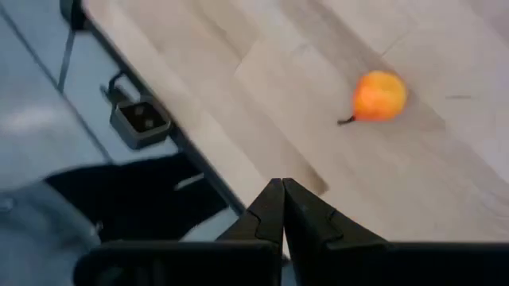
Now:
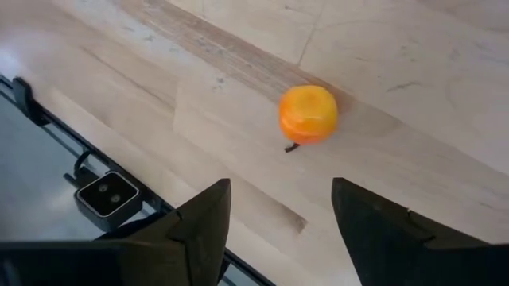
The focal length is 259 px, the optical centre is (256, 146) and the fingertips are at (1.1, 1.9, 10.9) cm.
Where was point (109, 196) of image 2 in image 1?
[144, 120]
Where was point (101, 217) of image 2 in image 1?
[135, 133]
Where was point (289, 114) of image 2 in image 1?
[367, 91]
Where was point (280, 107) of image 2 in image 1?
[355, 84]
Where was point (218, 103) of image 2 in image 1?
[291, 66]
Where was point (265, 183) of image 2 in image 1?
[304, 146]
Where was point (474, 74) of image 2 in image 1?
out of view
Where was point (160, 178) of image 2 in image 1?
[194, 117]
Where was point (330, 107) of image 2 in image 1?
[402, 96]
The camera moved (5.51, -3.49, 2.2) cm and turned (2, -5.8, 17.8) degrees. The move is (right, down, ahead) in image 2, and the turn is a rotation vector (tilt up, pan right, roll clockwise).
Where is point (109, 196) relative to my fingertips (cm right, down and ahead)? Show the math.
Match in image 1: (144, 120)
Lens distortion: small
Corrected for the turn = (144, 120) rotated by (-2, 5.8, -17.8) degrees = (173, 160)
Shift in x = 173 - 109 = 64 px
Pixels from centre = 173 - 256 = -83 px
Depth = (focal length × move right - pixels from centre × move ahead) / shift = (259 × 5.51 - (-83) × 2.2) / 64 = (1427.09 - (-182.6)) / 64 = 1609.69 / 64 = 25.2 cm
Right of the camera ≈ -14.4 cm
Down from the camera ≈ 5.0 cm
From the fingertips = (right, down, depth) - fingertips = (-14.4, 5.0, 25.2) - (1.1, 1.9, 10.9) = (-15.5, 3.1, 14.3) cm
Between the fingers? no
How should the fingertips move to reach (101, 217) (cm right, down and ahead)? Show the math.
Match in image 1: (135, 133)
Lens distortion: small
Corrected for the turn = (135, 133) rotated by (-2, 5.8, -17.8) degrees = (168, 174)
Shift in x = 168 - 101 = 67 px
Pixels from centre = 168 - 256 = -88 px
Depth = (focal length × move right - pixels from centre × move ahead) / shift = (259 × 5.51 - (-88) × 2.2) / 67 = (1427.09 - (-193.6)) / 67 = 1620.69 / 67 = 24.2 cm
Right of the camera = (x - centre x) × depth / focal length = (101 - 256) × 24.2 / 259 = -14.5 cm
Down from the camera = (y - centre y) × depth / focal length = (217 - 146) × 24.2 / 259 = 6.6 cm
From the fingertips = (right, down, depth) - fingertips = (-14.5, 6.6, 24.2) - (1.1, 1.9, 10.9) = (-15.6, 4.7, 13.3) cm
Between the fingers? no
